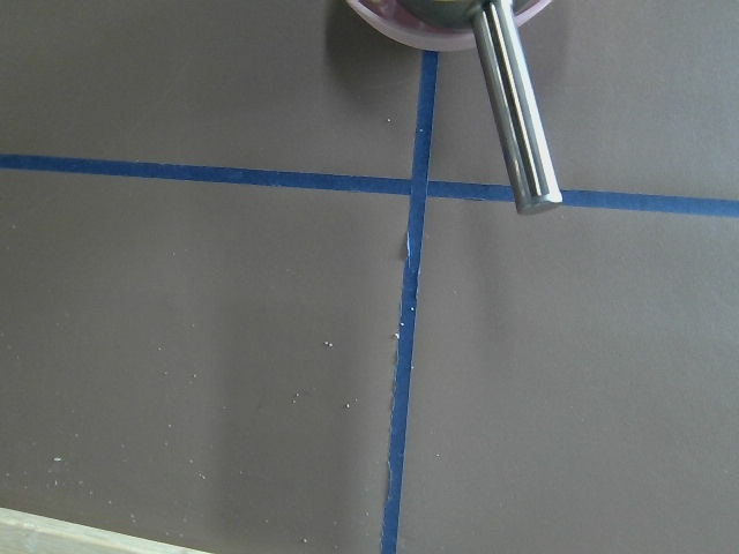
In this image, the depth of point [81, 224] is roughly 36.1cm.
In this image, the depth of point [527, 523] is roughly 33.8cm.
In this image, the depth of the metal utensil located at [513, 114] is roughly 22.8cm.
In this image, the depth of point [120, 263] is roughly 36.0cm.
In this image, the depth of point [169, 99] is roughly 35.3cm.
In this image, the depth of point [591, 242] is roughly 33.0cm.
